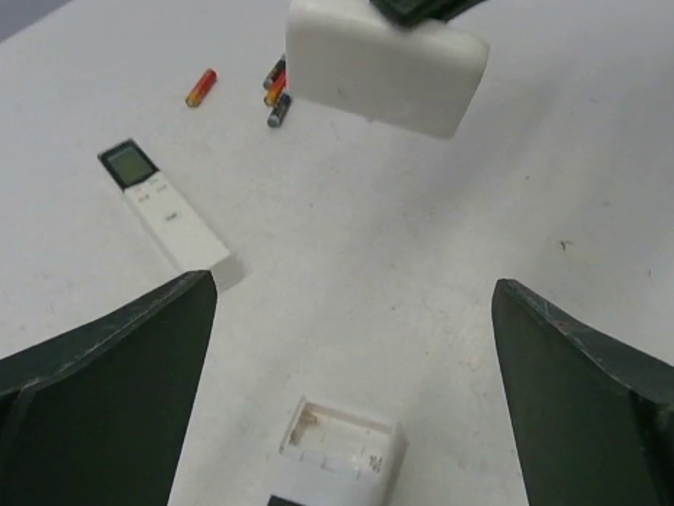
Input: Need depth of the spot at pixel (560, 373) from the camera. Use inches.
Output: approx. 4 in
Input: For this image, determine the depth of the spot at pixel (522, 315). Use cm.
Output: approx. 12 cm
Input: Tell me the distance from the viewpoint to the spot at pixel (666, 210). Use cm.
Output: approx. 35 cm
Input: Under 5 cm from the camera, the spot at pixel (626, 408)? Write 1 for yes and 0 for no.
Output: 0
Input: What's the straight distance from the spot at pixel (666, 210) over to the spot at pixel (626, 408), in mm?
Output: approx. 327 mm
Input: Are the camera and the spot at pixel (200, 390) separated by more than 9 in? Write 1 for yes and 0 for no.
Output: 1
